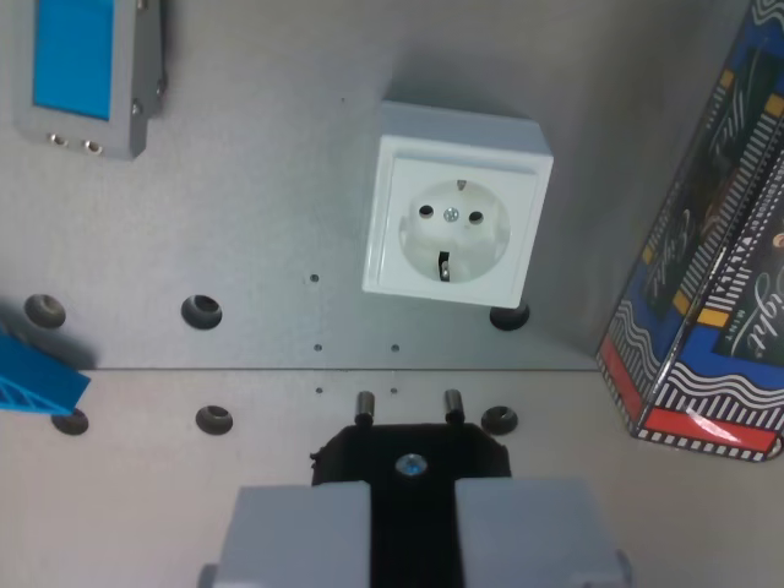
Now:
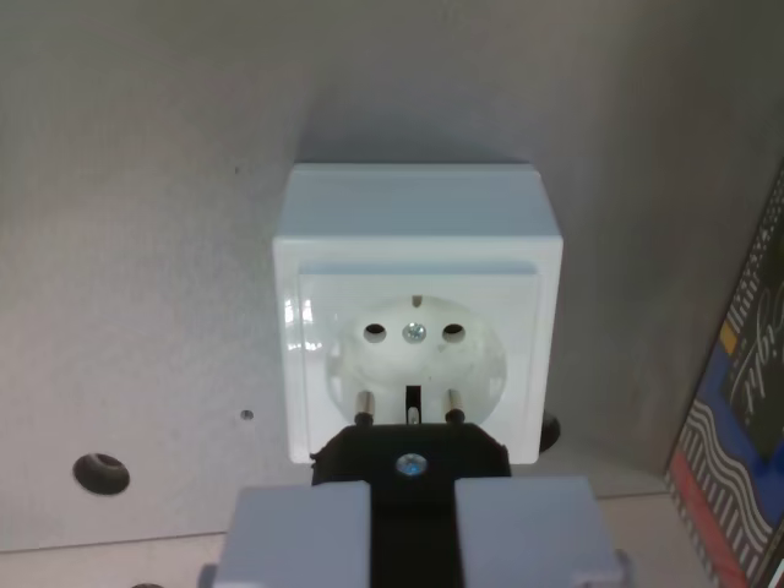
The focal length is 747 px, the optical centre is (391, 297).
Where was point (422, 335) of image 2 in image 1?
[455, 217]
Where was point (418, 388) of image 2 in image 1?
[447, 254]
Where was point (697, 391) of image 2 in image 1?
[624, 293]
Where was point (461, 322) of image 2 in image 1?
[482, 211]
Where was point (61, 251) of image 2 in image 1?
[213, 141]
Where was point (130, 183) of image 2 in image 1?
[271, 99]
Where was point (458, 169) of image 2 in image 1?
[489, 116]
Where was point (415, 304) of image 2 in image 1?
[460, 188]
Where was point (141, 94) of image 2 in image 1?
[291, 41]
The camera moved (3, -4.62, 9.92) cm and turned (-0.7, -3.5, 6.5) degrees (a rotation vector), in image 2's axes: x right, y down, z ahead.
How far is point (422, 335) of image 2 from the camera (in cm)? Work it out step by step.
Same point in image 1: (455, 217)
Lens distortion: small
Without the rotation = (455, 217) rotated by (0.7, 3.5, -6.5) degrees = (491, 198)
Parallax in y = 198 − 335 = -137 px
Pixels from centre = 198 − 297 = -99 px
Depth = (focal length × move down − pixels from centre × move ahead) ÷ parallax = (747 × (-4.62) − (-99) × 9.92) ÷ (-137) = (-3451.14 − (-982.08)) ÷ (-137) = -2469.06 ÷ (-137) = 18.0 cm
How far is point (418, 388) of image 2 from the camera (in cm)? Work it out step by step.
Same point in image 1: (447, 254)
Lens distortion: small
Without the rotation = (447, 254) rotated by (0.7, 3.5, -6.5) degrees = (487, 236)
Parallax in y = 236 − 388 = -152 px
Pixels from centre = 236 − 297 = -61 px
Depth = (focal length × move down − pixels from centre × move ahead) ÷ parallax = (747 × (-4.62) − (-61) × 9.92) ÷ (-152) = (-3451.14 − (-605.12)) ÷ (-152) = -2846.02 ÷ (-152) = 18.7 cm
